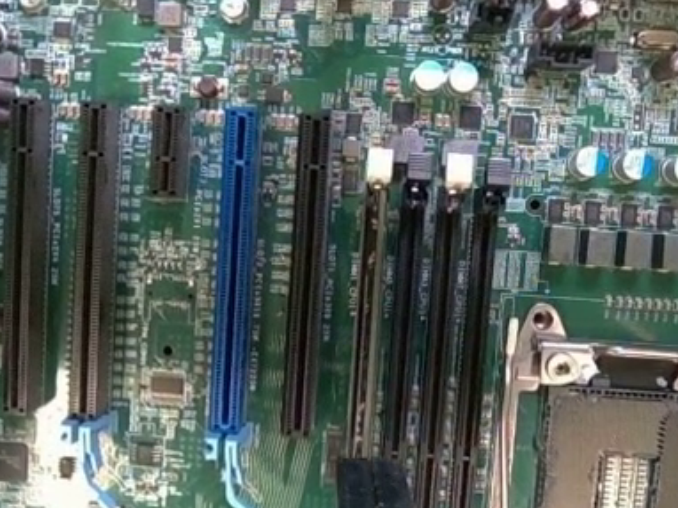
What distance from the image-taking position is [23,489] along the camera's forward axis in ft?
0.668

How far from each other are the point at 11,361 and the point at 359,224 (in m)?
0.106

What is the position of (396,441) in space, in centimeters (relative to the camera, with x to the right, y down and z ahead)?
(1.7, 5.4, 20.1)

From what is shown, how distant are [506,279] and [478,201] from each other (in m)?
0.024

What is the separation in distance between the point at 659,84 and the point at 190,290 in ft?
0.473

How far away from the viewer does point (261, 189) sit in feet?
0.657

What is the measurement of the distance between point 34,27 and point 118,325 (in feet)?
0.292

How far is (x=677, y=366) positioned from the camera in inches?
7.86

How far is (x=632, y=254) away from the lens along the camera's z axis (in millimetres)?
196

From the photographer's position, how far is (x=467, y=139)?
200 millimetres

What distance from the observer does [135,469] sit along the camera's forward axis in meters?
0.203

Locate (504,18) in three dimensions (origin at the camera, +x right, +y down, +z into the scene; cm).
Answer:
(4.3, -6.1, 18.4)

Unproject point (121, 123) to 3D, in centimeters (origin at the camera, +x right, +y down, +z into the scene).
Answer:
(-6.2, -3.7, 19.9)

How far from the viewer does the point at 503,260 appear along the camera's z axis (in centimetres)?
20.0

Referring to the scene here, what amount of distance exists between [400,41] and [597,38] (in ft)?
0.179

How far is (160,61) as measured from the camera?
0.199 meters

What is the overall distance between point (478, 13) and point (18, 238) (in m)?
0.140

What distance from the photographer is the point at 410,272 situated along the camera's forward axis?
198 mm
